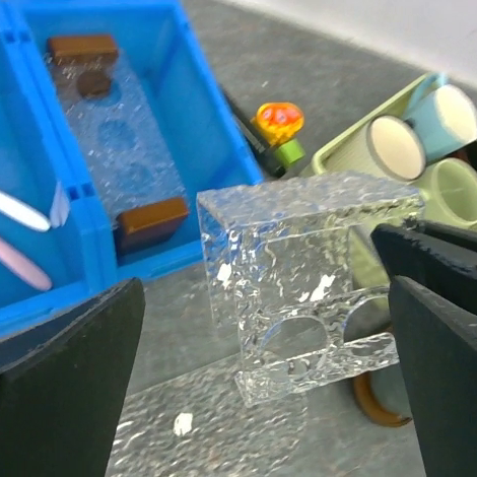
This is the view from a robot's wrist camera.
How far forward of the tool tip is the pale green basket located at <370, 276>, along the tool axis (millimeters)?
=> approx. 53 millimeters
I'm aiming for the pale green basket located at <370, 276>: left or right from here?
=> right
